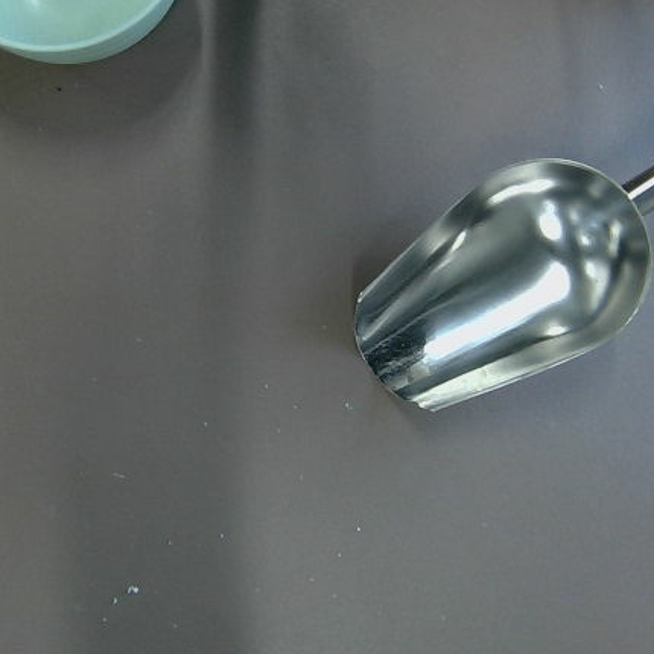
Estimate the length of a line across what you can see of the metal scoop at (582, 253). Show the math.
Actual size ≈ 9.0 cm
Opposite edges: (543, 159), (616, 332)
Apparent size = √((616 − 543)² + (332 − 159)²) = 188 px
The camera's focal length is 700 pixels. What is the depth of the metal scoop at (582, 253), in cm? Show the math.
Distance = focal length × actual size ÷ apparent size = 700 × 9.0 ÷ 188 = 33.5 cm
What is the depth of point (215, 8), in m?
0.397
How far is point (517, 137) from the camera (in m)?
0.388
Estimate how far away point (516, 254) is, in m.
0.356
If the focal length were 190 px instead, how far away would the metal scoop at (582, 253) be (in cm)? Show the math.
Distance = focal length × actual size ÷ apparent size = 190 × 9.0 ÷ 188 = 9.1 cm
